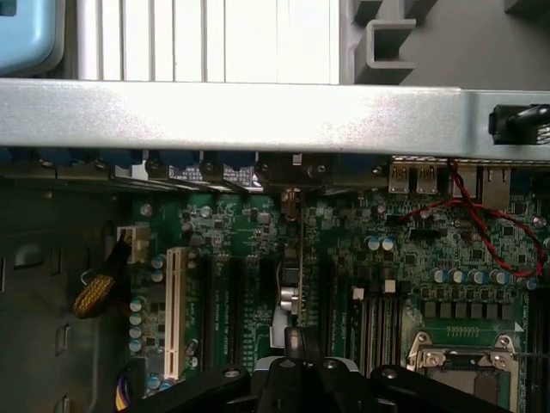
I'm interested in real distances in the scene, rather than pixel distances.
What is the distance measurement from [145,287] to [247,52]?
0.605ft

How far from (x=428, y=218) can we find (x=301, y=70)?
13.8cm

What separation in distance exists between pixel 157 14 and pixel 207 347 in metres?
0.249

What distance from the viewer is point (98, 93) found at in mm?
83

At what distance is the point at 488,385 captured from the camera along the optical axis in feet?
0.753

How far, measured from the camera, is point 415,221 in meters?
0.230

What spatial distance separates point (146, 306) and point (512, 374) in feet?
0.841

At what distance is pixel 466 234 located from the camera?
0.757 ft

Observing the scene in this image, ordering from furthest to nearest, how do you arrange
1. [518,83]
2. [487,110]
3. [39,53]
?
[518,83], [39,53], [487,110]

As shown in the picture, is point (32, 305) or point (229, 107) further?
point (32, 305)

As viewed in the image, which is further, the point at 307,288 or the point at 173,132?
the point at 307,288

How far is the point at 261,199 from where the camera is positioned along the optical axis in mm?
235

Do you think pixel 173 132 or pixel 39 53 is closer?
pixel 173 132

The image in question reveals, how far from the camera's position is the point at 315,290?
23.4 cm

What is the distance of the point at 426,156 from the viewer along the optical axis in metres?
0.084

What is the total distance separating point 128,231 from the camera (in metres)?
0.213

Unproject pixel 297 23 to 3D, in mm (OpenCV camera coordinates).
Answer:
(17, -138, 248)

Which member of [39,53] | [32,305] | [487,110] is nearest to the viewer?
[487,110]

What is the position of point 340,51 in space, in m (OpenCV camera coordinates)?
(0.049, -0.117, 0.247)

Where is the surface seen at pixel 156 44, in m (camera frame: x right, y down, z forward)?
(-0.088, -0.125, 0.252)

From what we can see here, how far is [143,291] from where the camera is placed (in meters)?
0.235

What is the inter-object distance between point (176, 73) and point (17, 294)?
0.177 meters

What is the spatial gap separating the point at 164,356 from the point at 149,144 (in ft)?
0.638
